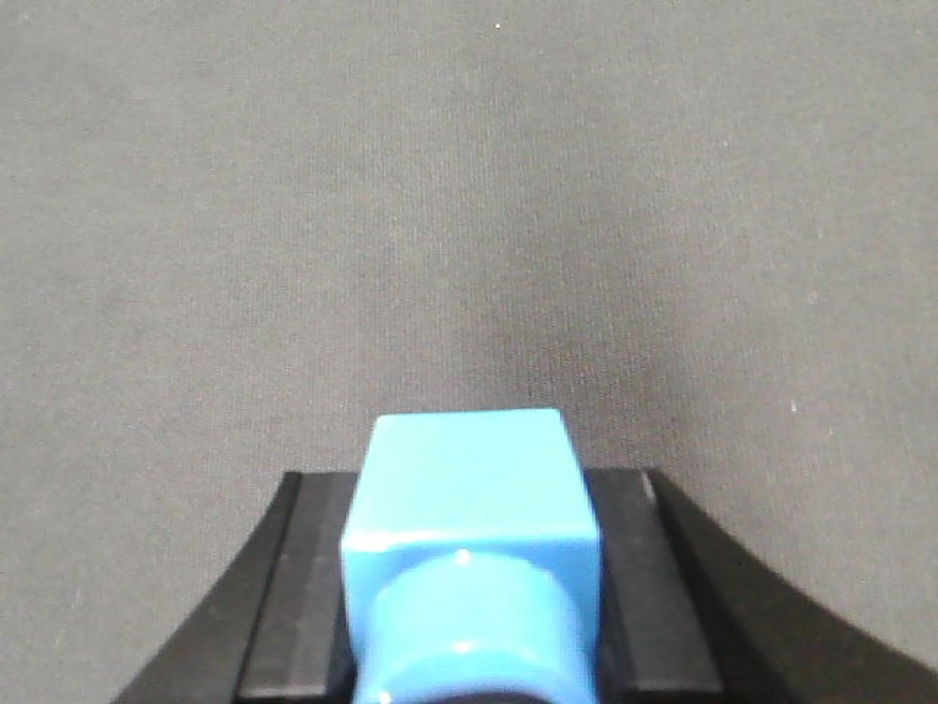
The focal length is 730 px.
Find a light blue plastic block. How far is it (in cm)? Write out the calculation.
Pixel: (474, 561)
Edges: (342, 556), (600, 556)
Apparent size = 600 - 342 = 258 px
Real size ≈ 3.0 cm
Depth = focal length × real size / apparent size = 730 × 3.0 / 258 = 8.5 cm
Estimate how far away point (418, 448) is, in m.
0.100
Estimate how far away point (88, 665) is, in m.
0.307
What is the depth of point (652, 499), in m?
0.101
